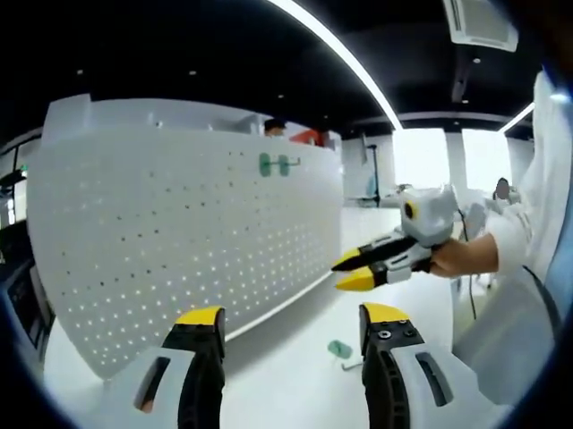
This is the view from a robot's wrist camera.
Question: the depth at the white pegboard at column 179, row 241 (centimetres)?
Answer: 23.8cm.

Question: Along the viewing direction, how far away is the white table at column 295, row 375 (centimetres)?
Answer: That's 21.5cm.

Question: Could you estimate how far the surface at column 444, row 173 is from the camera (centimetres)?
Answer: Maybe 359.6cm.

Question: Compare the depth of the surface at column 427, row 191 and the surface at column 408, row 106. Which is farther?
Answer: Looks like the surface at column 408, row 106.

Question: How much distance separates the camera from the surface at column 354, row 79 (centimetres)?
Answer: About 255.3cm.

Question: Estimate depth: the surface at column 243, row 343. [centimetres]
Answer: That's 29.0cm.

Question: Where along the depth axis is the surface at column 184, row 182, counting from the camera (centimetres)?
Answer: The surface at column 184, row 182 sits about 23.8cm away.

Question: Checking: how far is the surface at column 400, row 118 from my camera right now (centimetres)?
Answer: Around 384.5cm.

